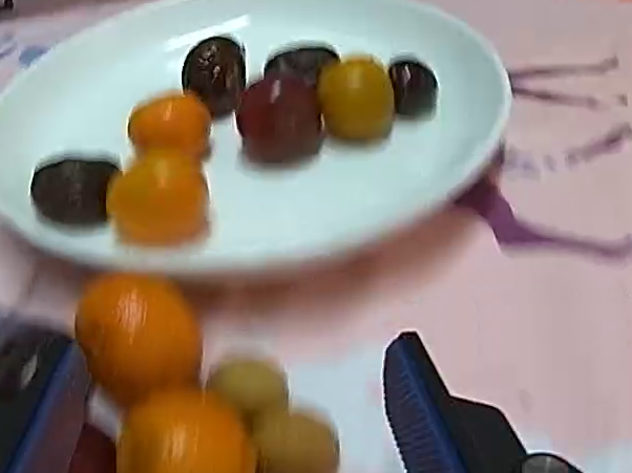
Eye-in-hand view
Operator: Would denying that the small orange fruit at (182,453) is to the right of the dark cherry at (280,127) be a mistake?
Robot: no
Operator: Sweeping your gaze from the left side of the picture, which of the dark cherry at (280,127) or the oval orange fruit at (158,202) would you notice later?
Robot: the dark cherry
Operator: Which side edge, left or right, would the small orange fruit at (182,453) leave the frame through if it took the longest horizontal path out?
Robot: right
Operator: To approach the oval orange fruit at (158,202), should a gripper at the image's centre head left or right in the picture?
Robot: left
